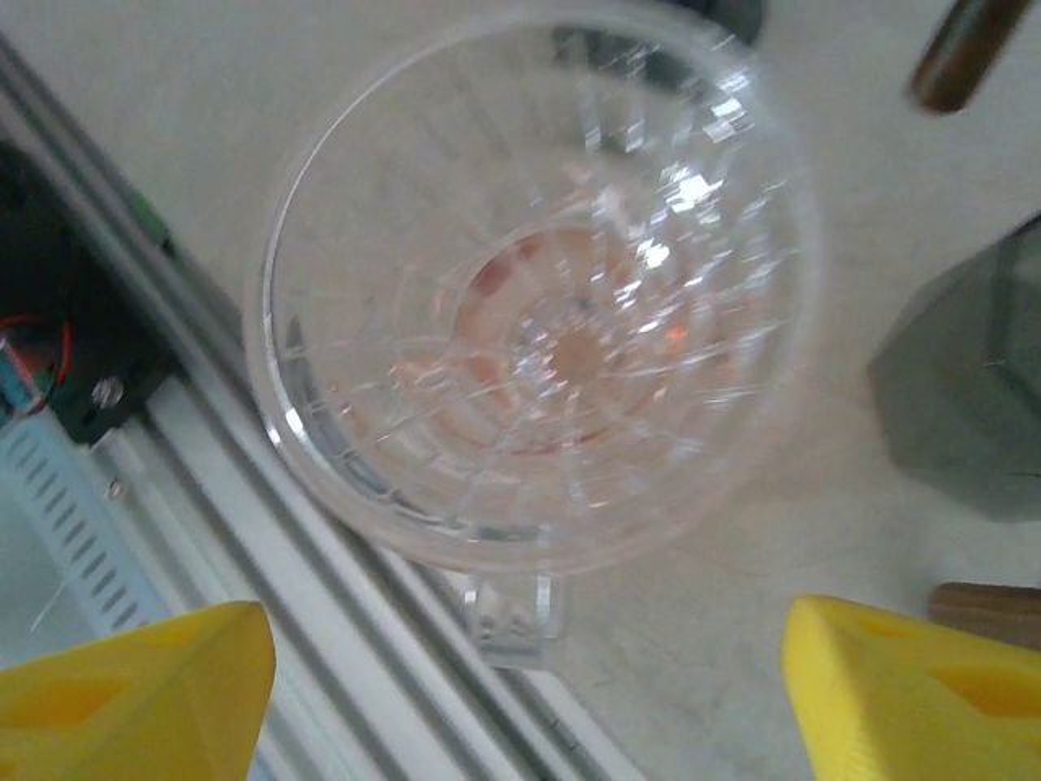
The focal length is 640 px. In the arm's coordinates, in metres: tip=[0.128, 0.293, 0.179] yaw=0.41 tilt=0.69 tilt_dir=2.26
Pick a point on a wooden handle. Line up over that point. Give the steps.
Wooden handle: pixel (1002, 614)
Going straight down, the gripper lands at: (621, 563)
Error right in the picture ≈ 0.108 m
Error up in the picture ≈ -0.011 m
Picture right, in the arm's axes = (cos(yaw), sin(yaw)) = (cos(0.41), sin(0.41)) = (0.917, 0.399)
Picture up, in the arm's axes = (-sin(yaw), cos(yaw)) = (-0.399, 0.917)
Move = error right × picture right + error up × picture up = 0.108 × (0.917, 0.399) + (-0.011) × (-0.399, 0.917) = (0.103, 0.033) m
New position = tip + move = (0.128, 0.293) + (0.103, 0.033) = (0.231, 0.326) m
Length of the move = √(0.103² + 0.033²) = 0.108 m
Lined up before moving (within 0.02 m)? 0.108 ≥ 0.02, so no
